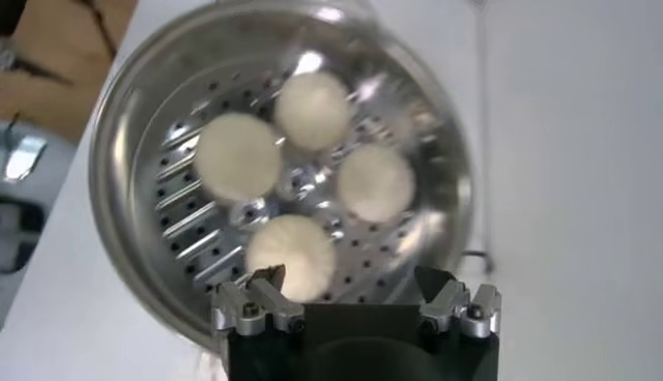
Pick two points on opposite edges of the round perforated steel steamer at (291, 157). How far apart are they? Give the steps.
Real size ≈ 29.5 cm
Endpoints: (92, 203), (455, 120)
Size in the image = √((455 − 92)² + (203 − 120)²) = 372 px
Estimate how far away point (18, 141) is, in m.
0.865
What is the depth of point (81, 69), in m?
1.183
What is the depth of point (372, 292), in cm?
32.6
